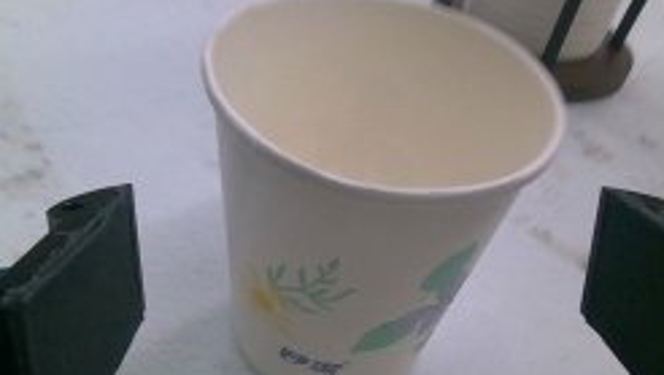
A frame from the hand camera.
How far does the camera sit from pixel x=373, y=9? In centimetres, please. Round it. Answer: About 14 centimetres
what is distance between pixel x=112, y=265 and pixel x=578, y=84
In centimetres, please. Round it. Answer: About 25 centimetres
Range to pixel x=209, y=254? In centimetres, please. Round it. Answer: About 18 centimetres
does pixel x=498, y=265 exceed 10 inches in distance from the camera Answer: No
